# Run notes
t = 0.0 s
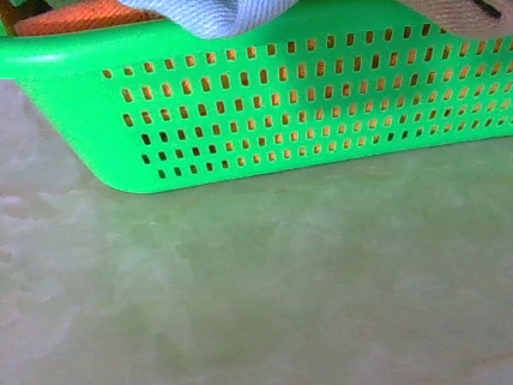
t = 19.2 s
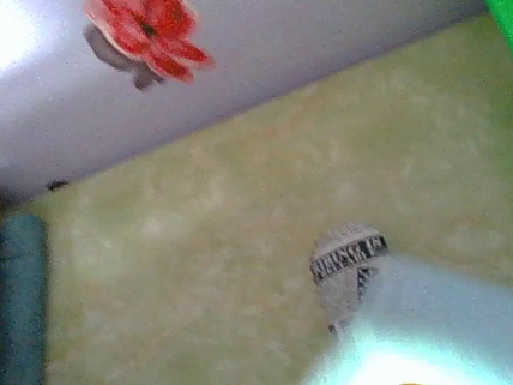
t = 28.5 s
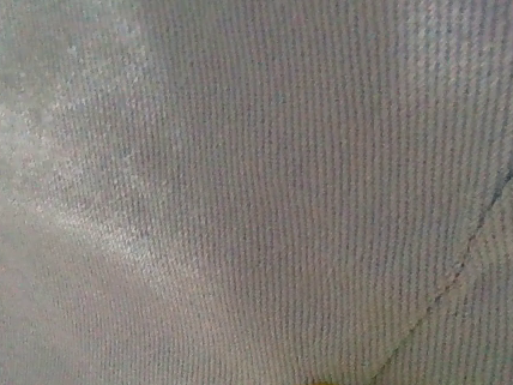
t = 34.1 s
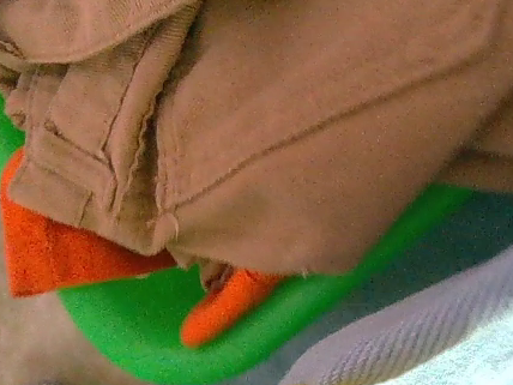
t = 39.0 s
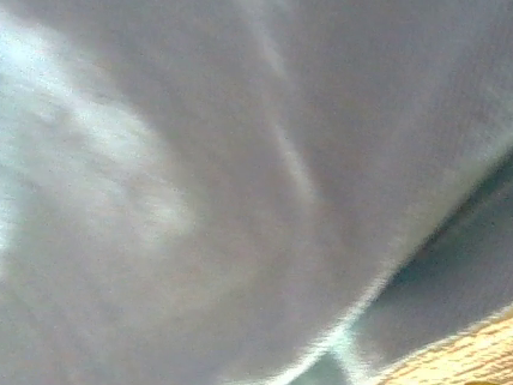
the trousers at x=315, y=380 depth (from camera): 14.5cm
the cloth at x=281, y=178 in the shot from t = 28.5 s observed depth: 8.0cm
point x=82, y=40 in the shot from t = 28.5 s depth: 9.5cm
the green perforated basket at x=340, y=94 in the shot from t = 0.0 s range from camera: 19.4cm
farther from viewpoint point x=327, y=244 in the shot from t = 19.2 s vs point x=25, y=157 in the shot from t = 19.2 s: point x=25, y=157 in the shot from t = 19.2 s
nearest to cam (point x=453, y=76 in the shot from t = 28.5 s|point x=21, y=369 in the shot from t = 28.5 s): point x=453, y=76 in the shot from t = 28.5 s
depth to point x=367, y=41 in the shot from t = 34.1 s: 11.8cm
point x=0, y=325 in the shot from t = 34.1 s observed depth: 38.7cm
